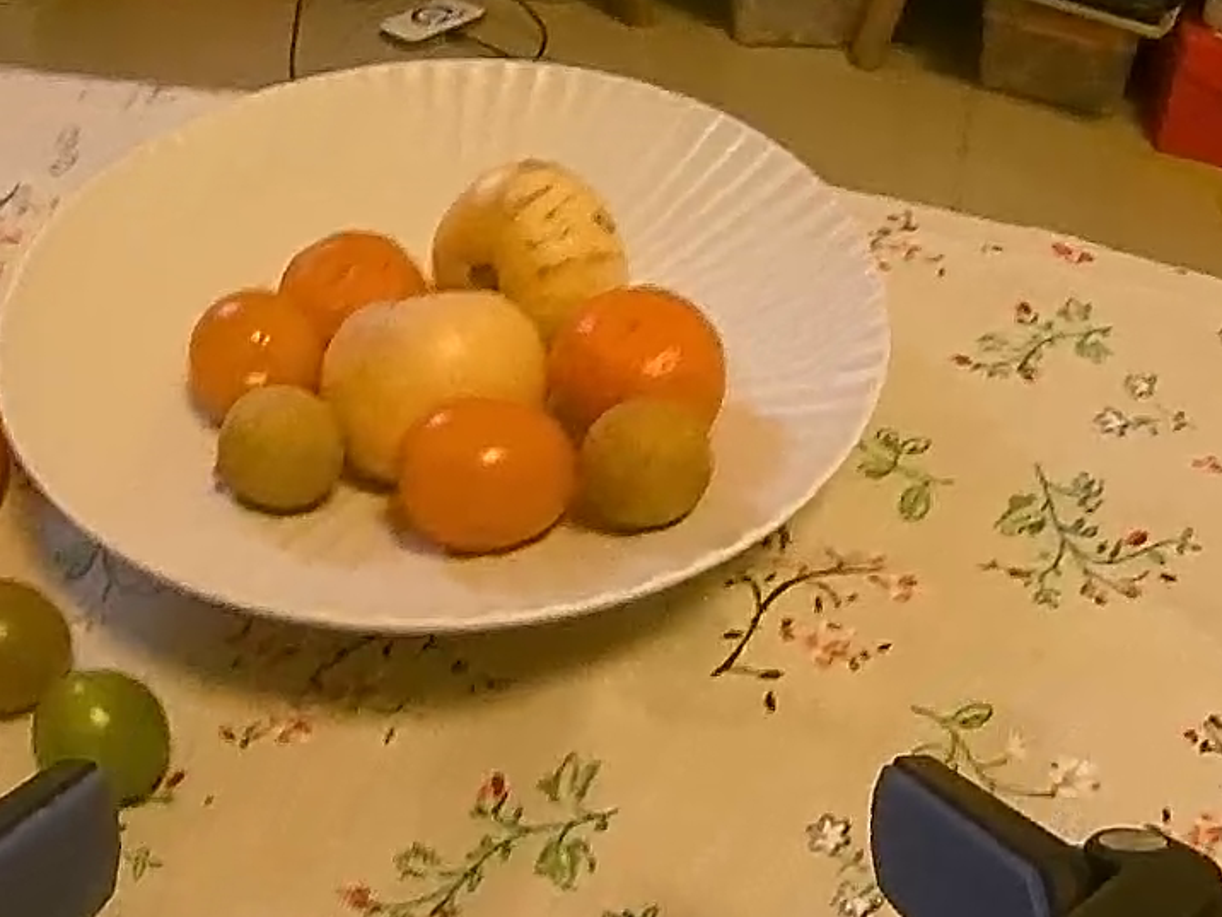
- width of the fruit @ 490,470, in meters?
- 0.034 m
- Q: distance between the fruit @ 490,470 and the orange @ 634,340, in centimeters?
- Close to 4.5 cm.
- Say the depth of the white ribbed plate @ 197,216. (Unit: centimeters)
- Looks like 33.7 cm.
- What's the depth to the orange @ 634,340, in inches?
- Looks like 10.3 in.
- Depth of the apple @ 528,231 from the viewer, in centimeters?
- It's 29.1 cm away.
